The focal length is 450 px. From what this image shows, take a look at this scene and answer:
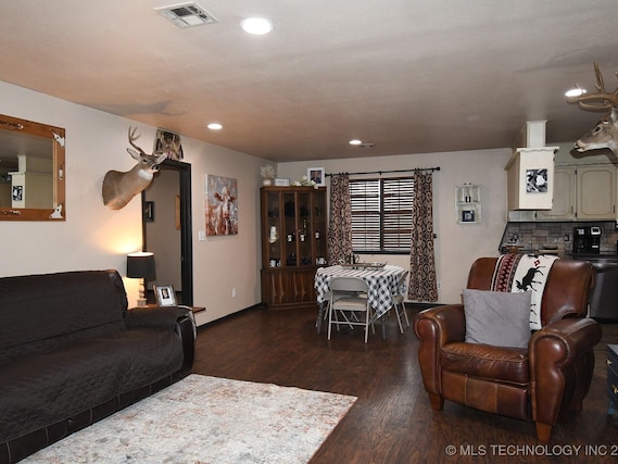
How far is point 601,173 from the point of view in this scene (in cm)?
640

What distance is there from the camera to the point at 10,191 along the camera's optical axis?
3.43 m

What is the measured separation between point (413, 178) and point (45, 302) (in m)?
5.57

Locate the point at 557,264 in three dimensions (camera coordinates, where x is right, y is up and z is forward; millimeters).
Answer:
(1899, -249, 3513)

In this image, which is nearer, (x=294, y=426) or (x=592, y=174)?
(x=294, y=426)

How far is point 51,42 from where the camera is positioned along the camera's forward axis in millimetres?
2667

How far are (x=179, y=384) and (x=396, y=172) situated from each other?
4.92 meters

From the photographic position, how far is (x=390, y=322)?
615 cm

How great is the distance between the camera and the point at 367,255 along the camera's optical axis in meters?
7.60

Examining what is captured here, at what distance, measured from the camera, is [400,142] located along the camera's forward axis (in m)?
6.24

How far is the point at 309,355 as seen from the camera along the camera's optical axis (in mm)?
4600

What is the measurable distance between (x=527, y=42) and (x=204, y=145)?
4.16 meters

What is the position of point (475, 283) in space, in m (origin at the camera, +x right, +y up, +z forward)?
(1.37, -0.42, 3.77)

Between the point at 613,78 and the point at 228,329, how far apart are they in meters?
4.72

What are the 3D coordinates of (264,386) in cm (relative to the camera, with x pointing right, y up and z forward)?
(-37, -127, 372)

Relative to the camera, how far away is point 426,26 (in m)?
2.58

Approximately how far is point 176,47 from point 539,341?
9.34 feet

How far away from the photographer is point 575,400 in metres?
3.11

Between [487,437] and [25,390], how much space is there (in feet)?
9.04

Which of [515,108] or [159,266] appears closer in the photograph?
[515,108]

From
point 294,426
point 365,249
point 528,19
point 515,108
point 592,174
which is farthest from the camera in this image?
point 365,249

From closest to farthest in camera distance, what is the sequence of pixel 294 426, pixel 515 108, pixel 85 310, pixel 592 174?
pixel 294 426
pixel 85 310
pixel 515 108
pixel 592 174
